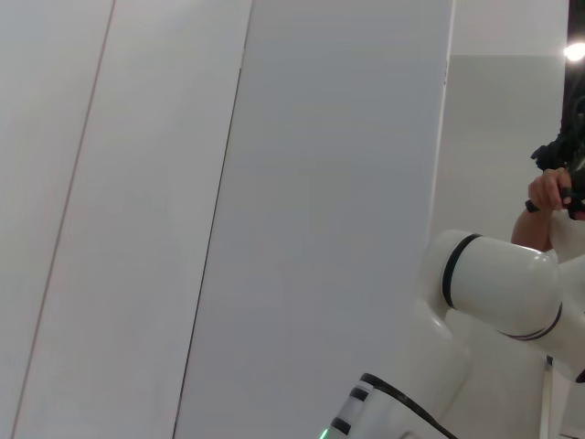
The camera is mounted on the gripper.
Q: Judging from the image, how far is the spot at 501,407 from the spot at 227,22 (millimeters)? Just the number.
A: 1364
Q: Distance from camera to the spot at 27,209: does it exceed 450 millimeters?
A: yes
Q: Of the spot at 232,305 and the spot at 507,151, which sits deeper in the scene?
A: spot at 507,151
